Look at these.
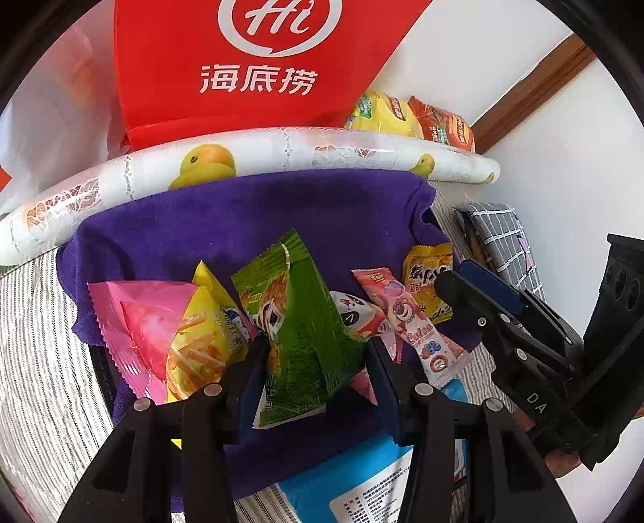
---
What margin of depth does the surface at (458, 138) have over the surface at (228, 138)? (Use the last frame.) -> About 21.5 cm further away.
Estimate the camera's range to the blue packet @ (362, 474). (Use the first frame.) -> It's about 11.3 cm away.
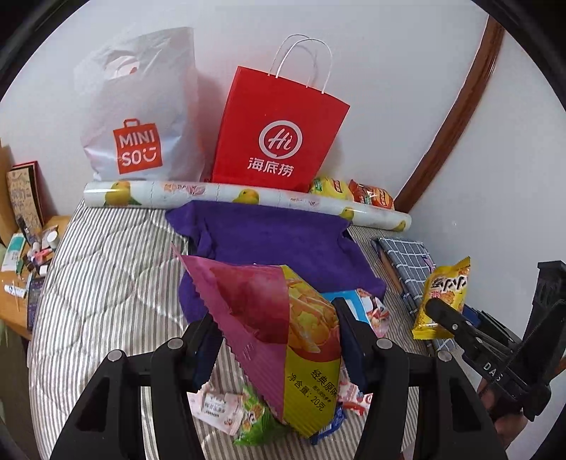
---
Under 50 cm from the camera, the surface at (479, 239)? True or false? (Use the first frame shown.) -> true
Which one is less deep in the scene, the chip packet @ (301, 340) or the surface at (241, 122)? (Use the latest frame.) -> It looks like the chip packet @ (301, 340) is nearer.
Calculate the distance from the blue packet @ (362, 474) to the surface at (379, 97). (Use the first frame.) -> Estimated: 40.0 cm.
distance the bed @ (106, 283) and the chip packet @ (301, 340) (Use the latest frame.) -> 30.6 cm
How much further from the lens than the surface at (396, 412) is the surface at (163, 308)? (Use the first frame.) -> My estimate is 3.5 cm.
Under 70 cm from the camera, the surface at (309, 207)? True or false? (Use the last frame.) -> true
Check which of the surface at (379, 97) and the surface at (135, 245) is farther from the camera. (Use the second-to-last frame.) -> The surface at (379, 97), I'd say.
